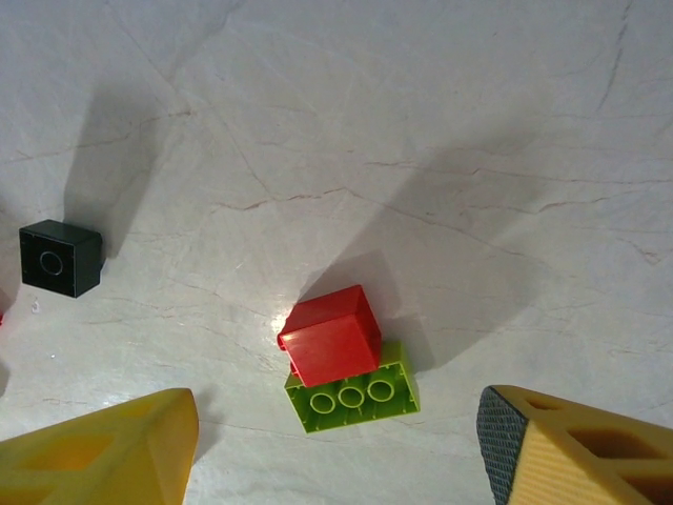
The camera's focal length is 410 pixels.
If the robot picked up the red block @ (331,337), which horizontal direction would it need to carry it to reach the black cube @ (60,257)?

left

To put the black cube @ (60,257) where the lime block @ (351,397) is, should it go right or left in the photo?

right

